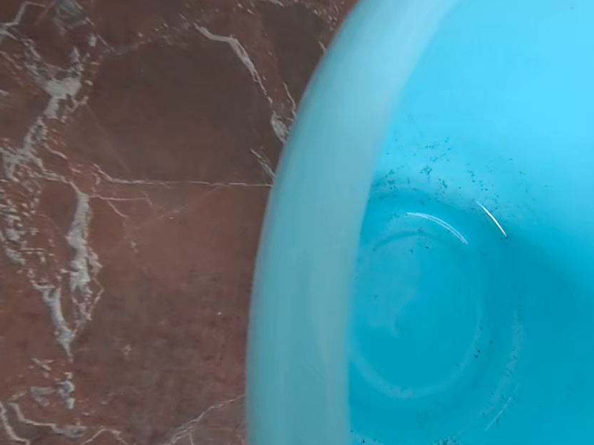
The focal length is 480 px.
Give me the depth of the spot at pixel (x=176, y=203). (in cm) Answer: 25.3 centimetres
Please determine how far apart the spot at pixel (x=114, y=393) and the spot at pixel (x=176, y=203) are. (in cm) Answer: 8.7 centimetres
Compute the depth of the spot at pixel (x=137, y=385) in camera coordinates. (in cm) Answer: 24.2 centimetres
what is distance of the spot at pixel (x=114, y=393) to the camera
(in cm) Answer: 24.0 centimetres
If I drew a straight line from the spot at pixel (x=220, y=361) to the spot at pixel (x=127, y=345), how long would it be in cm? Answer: 4.2 centimetres
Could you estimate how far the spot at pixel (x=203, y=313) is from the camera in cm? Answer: 25.0 centimetres
